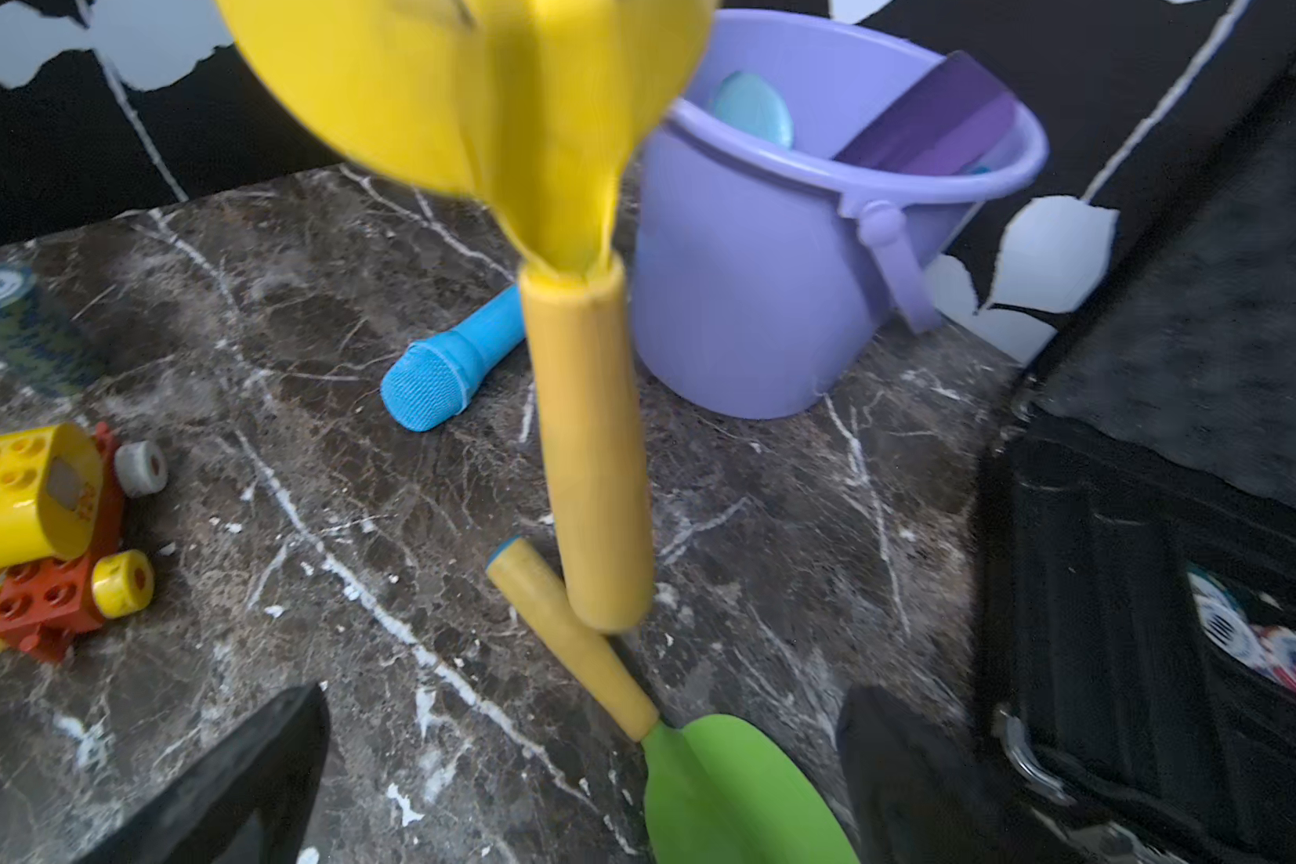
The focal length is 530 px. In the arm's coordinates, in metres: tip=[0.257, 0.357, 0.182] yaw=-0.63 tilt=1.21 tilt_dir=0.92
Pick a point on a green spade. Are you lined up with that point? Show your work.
Green spade: pixel (727, 795)
Going straight down, the gripper lands at: (547, 833)
Error right in the image ~ 0.078 m
Error up in the image ~ 0.014 m
Image right, in the arm's axes = (cos(yaw), sin(yaw)) = (cos(-0.63), sin(-0.63)) = (0.808, -0.589)
Image up, in the arm's axes = (-sin(yaw), cos(yaw)) = (0.589, 0.808)
Move = error right * image right + error up * image up = 0.078 * (0.808, -0.589) + 0.014 * (0.589, 0.808) = (0.071, -0.035) m
Target = tip + move = (0.257, 0.357) + (0.071, -0.035) = (0.328, 0.322) m
Length of the move = sqrt(0.071**2 + (-0.035)**2) = 0.079 m
Lined up (within 0.02 m)? 0.079 >= 0.02, so no
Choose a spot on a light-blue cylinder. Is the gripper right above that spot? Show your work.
Light-blue cylinder: pixel (450, 363)
Going straight down, the gripper lands at: (547, 833)
Error right in the image ~ -0.070 m
Error up in the image ~ 0.203 m
Image right, in the arm's axes = (cos(yaw), sin(yaw)) = (cos(-0.63), sin(-0.63)) = (0.808, -0.589)
Image up, in the arm's axes = (-sin(yaw), cos(yaw)) = (0.589, 0.808)
Move = error right * image right + error up * image up = -0.070 * (0.808, -0.589) + 0.203 * (0.589, 0.808) = (0.063, 0.205) m
Target = tip + move = (0.257, 0.357) + (0.063, 0.205) = (0.320, 0.562) m
Length of the move = sqrt(0.063**2 + 0.205**2) = 0.214 m
Lined up (within 0.02 m)? 0.214 >= 0.02, so no
